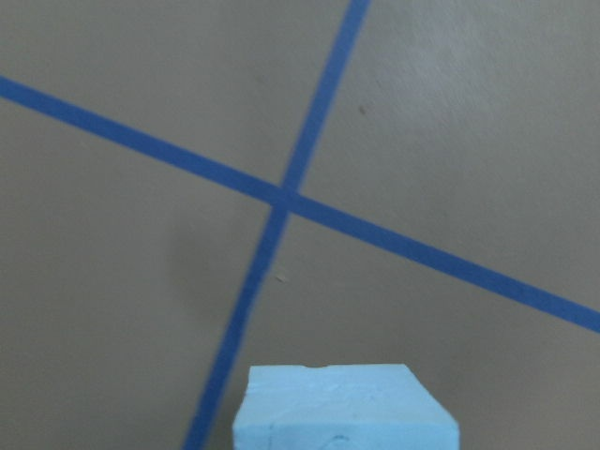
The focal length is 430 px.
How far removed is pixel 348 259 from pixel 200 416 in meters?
0.101

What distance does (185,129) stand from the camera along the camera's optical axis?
0.209m

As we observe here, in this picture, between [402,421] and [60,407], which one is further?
[60,407]

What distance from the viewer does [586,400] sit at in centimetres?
20.2

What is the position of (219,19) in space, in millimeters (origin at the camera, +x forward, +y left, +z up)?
(212, 39, 100)

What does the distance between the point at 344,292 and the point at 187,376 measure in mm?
83

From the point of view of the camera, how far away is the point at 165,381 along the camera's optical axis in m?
0.202

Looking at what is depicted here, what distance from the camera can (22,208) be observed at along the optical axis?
0.207 metres

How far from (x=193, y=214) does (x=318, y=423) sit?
13.0 cm

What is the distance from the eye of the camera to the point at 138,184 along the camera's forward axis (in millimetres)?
207

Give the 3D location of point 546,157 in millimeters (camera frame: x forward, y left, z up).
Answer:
(208, -119, 32)

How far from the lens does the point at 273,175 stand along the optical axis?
0.207 meters

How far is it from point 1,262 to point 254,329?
12.5 cm

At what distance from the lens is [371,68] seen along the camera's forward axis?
21.0 centimetres

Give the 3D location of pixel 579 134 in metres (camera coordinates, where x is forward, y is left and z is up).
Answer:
(0.209, -0.135, 0.043)

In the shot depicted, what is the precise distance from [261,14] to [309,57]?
32 mm

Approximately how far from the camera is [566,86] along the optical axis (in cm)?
21.0

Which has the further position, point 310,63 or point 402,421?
point 310,63

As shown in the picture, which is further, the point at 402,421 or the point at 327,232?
the point at 327,232

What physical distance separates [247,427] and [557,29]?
0.228 m

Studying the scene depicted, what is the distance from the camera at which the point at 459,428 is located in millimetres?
201
